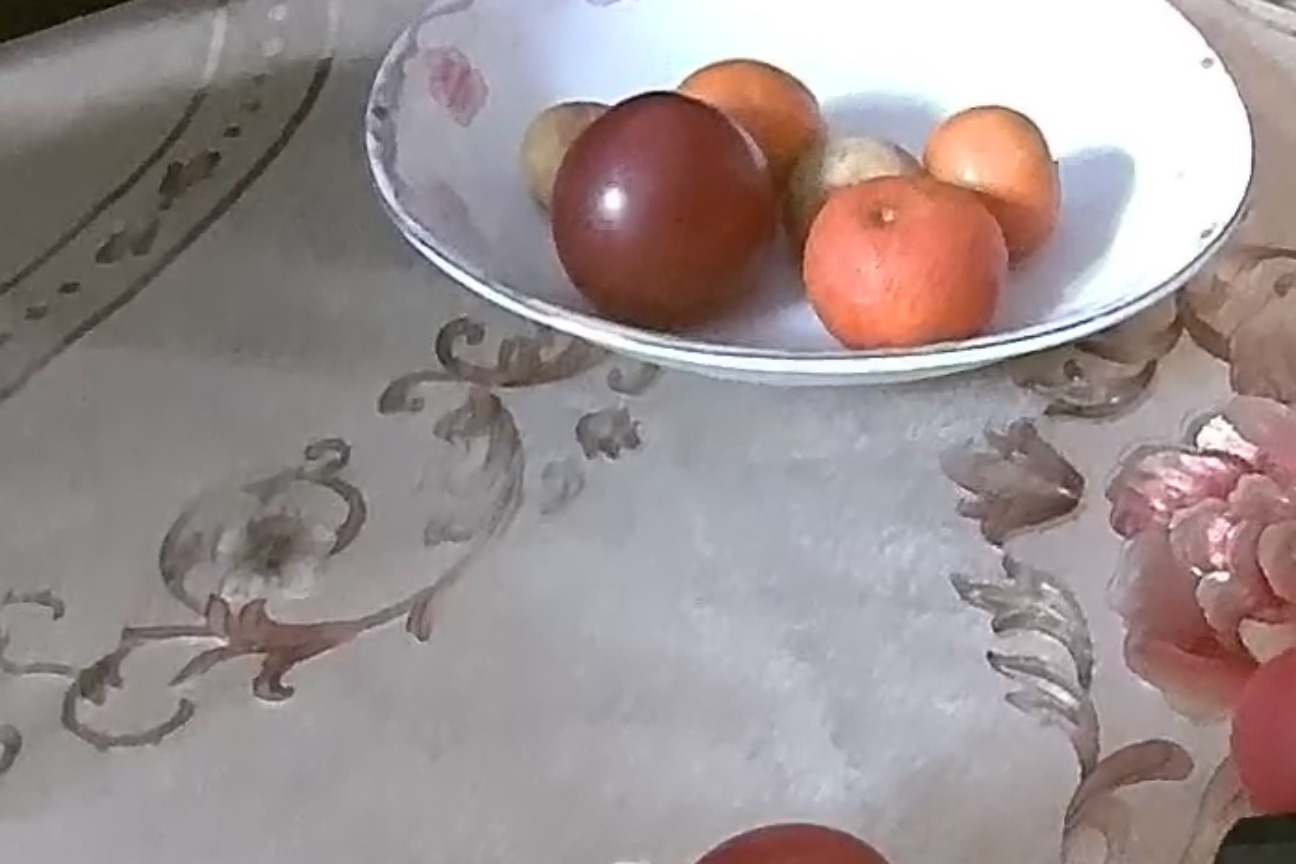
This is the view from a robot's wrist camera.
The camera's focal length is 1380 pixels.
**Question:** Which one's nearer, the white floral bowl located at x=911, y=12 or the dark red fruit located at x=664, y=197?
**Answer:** The dark red fruit.

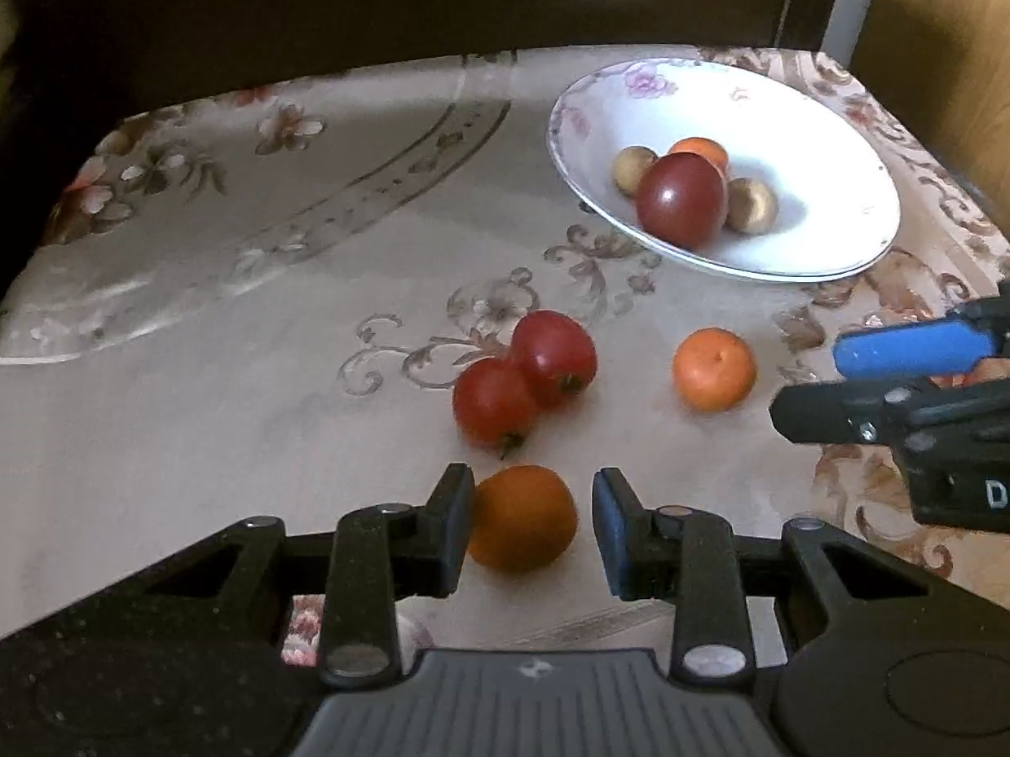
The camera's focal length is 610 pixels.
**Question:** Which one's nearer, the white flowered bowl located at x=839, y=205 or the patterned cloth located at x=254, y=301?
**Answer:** The patterned cloth.

